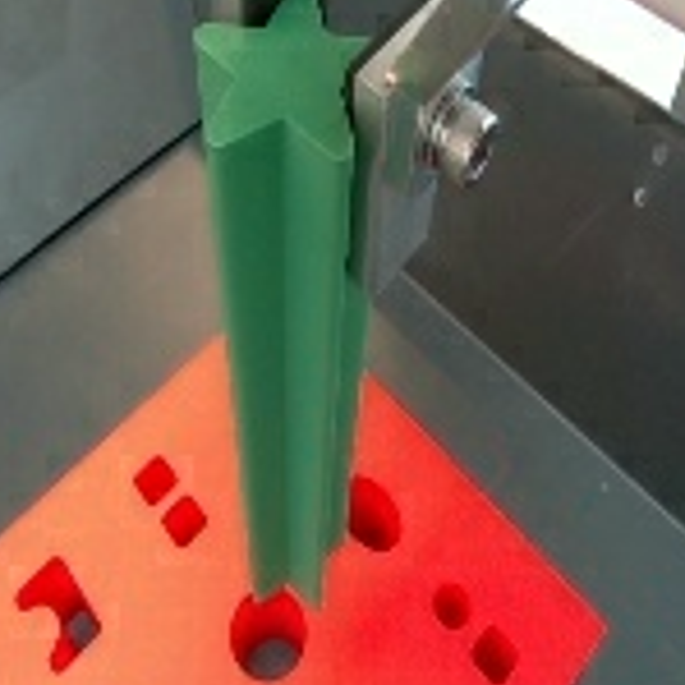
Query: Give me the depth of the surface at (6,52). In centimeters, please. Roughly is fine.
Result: ~49 cm
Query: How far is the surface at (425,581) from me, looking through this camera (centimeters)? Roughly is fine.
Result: ~35 cm
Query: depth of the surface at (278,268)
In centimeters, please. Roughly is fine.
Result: ~14 cm
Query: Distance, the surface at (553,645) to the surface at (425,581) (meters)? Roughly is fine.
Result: ~0.06 m
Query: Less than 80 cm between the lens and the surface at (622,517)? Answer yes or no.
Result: Yes
